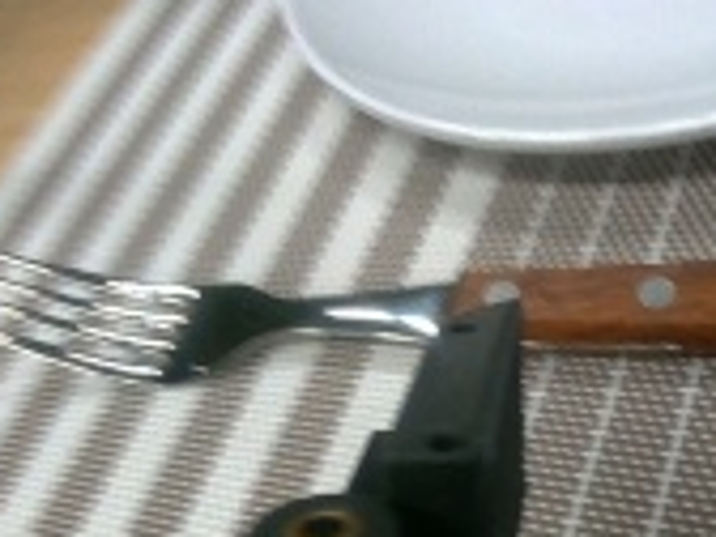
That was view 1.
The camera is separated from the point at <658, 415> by 14 cm.
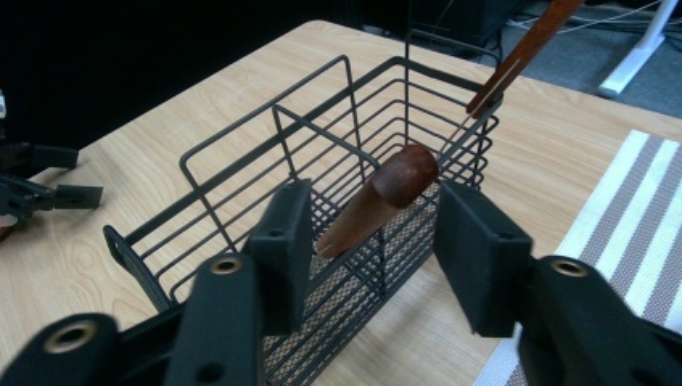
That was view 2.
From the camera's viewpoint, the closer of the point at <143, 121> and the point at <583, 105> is the point at <583, 105>.
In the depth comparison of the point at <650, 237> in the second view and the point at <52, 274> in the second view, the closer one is the point at <650, 237> in the second view.
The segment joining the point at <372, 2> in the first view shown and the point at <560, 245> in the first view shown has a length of 9 cm.
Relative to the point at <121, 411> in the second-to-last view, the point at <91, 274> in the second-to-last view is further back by 3 cm.
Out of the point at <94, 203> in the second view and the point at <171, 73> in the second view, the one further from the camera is the point at <171, 73> in the second view.
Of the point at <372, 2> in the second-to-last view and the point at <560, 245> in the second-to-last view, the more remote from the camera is the point at <372, 2> in the second-to-last view.
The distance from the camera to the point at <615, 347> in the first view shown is 14 cm.
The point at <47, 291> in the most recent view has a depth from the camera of 30 cm.
